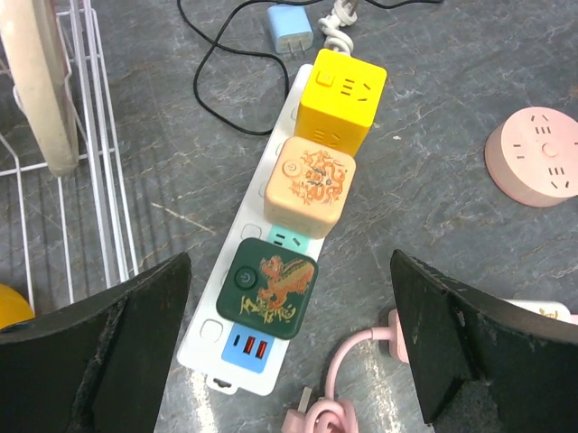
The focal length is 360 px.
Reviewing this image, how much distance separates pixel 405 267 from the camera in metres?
0.131

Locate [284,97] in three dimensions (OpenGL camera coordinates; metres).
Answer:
(-0.010, 0.127, -0.375)

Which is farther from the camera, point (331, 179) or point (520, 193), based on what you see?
point (520, 193)

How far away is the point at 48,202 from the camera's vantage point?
12.82 inches

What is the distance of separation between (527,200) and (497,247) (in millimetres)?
58

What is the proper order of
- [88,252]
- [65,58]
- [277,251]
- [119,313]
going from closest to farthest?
[119,313] < [277,251] < [65,58] < [88,252]

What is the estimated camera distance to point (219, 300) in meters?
0.227

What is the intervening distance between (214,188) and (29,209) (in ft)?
0.556

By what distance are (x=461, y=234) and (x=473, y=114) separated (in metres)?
0.142

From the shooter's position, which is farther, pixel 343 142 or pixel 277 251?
pixel 343 142

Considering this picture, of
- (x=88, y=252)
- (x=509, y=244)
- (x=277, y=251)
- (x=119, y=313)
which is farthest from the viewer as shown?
(x=509, y=244)

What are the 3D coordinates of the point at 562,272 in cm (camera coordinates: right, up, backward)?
(26.0, -5.3, -33.9)

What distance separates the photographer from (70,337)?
71mm

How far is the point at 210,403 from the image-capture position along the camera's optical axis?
285mm

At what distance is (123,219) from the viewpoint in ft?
1.068

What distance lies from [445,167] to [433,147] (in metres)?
0.025

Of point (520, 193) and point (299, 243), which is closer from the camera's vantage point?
point (299, 243)

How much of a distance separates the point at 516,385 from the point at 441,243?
0.956 ft

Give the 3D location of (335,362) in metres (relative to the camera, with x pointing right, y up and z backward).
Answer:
(0.034, -0.118, -0.289)

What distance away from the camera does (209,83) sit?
1.235 feet

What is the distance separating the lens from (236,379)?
0.872 ft

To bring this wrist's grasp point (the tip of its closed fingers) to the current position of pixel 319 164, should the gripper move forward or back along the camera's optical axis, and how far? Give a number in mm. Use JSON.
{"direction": "forward", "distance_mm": 108}

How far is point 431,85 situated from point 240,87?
0.212 m

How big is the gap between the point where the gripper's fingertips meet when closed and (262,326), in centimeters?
9.0

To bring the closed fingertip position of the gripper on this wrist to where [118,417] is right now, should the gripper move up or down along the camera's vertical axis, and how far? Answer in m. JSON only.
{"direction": "down", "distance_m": 0.032}

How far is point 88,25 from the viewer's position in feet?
1.002

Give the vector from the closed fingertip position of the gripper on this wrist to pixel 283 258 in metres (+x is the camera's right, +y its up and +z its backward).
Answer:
(-0.006, -0.008, -0.086)
